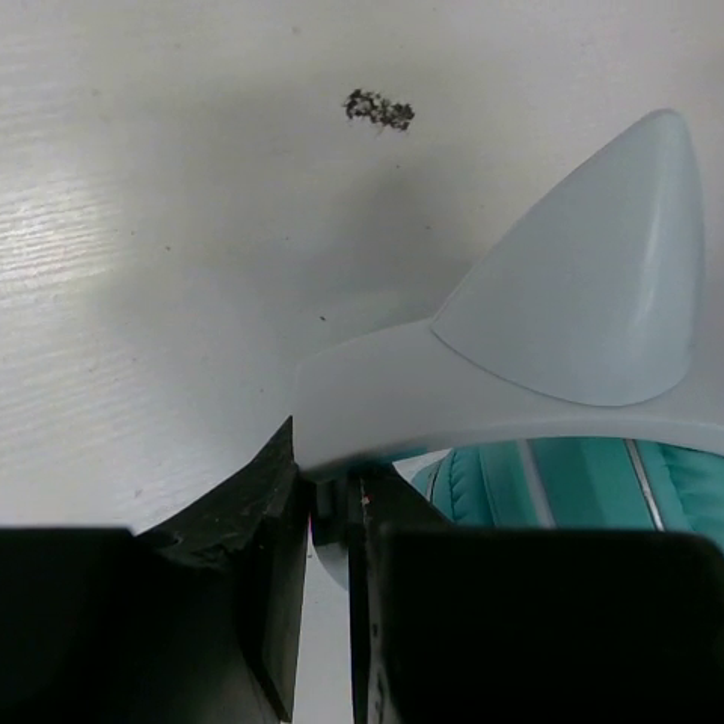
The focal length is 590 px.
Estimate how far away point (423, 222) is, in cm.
25.0
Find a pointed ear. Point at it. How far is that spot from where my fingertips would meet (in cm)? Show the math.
Where the fingertips would meet: pixel (330, 433), depth: about 14.9 cm
Pointed ear: pixel (576, 309), depth: about 9.6 cm
Forward = object depth - fingertip depth = 9.6 - 14.9 = -5.3 cm
Right of the fingertips: about 4.2 cm
Down from the fingertips: about -2.6 cm
Straight-line distance = sqrt(forward^2 + right^2 + down^2) = sqrt((-5.3)^2 + 4.2^2 + (-2.6)^2) = 7.2 cm
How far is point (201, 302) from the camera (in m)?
0.229
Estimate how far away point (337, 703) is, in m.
0.305
